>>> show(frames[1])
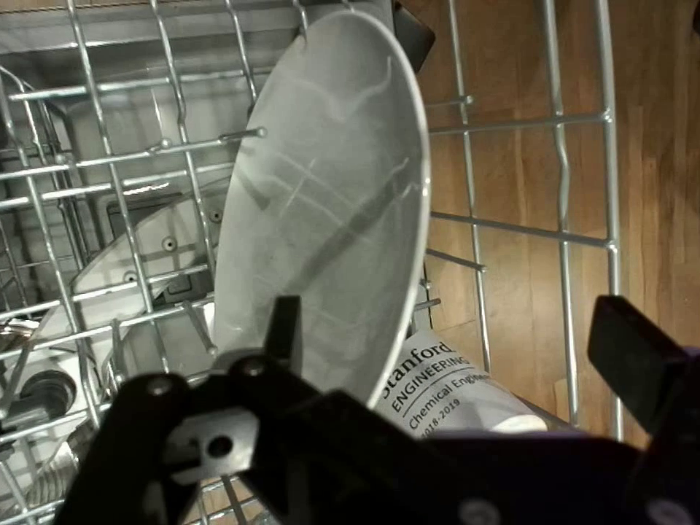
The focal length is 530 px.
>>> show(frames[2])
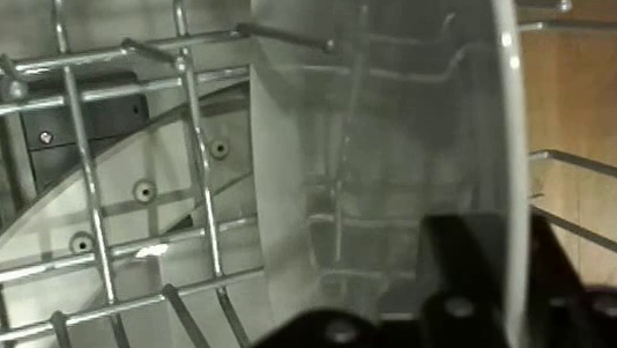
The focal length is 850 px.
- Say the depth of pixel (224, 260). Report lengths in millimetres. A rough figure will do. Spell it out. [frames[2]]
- Three hundred thirty-eight millimetres.
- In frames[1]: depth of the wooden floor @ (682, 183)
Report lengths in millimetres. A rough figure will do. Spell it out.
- One thousand three hundred ten millimetres.
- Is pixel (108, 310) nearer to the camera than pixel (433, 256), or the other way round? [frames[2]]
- Pixel (433, 256).
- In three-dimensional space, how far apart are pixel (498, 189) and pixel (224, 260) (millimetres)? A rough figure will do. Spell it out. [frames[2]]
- Two hundred five millimetres.
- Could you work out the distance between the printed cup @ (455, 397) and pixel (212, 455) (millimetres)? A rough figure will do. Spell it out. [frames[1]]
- Two hundred nine millimetres.
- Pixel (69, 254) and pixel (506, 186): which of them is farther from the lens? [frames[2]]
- Pixel (69, 254).
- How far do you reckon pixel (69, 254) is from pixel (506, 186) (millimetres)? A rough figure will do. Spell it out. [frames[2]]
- Two hundred nineteen millimetres.
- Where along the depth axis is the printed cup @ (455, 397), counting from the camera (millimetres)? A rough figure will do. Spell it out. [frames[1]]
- Three hundred millimetres.
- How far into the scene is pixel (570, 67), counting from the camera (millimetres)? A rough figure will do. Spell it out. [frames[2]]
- One thousand twenty-eight millimetres.
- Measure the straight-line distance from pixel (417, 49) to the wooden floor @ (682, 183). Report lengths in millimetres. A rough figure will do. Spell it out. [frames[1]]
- Eight hundred seven millimetres.
